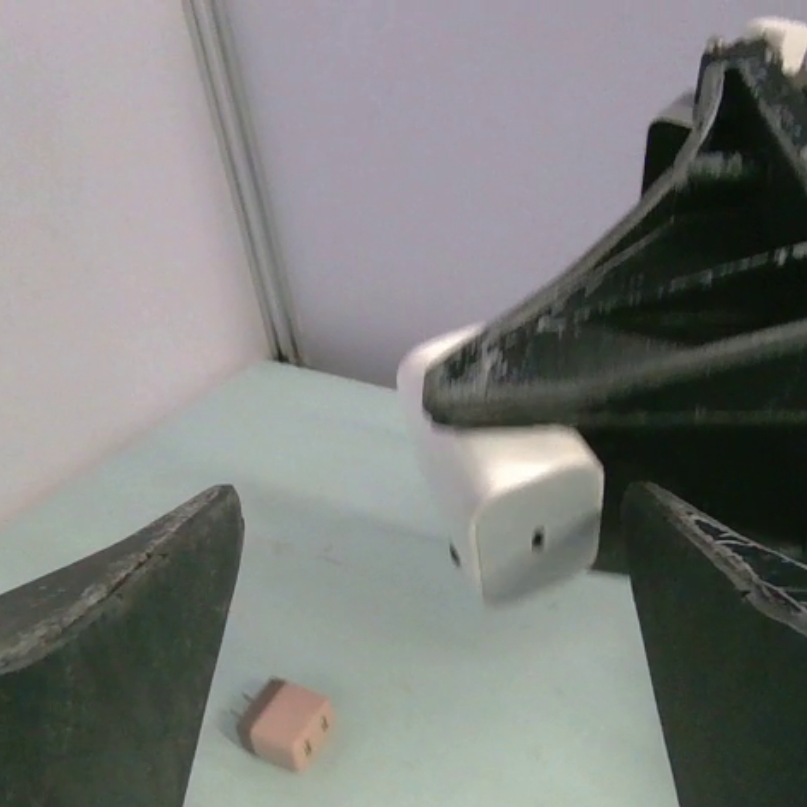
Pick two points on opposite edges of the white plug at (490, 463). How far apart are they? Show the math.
True size: about 3.2 cm
Opposite edges: (429, 484), (578, 434)
Size in the image = sqrt((578 - 429)^2 + (484 - 434)^2) = 157 px
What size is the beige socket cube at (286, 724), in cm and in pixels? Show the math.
True size: about 5.1 cm
Opposite edges: (250, 706), (323, 742)
Size in the image = sqrt((323 - 250)^2 + (742 - 706)^2) = 81 px
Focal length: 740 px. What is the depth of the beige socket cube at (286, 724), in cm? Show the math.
Depth = focal length * true size / size in the image = 740 * 5.1 / 81 = 46.6 cm
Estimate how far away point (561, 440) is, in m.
0.138
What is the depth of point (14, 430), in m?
0.682
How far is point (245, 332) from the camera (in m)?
0.907
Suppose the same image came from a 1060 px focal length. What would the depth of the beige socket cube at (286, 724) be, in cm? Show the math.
Depth = focal length * true size / size in the image = 1060 * 5.1 / 81 = 66.7 cm
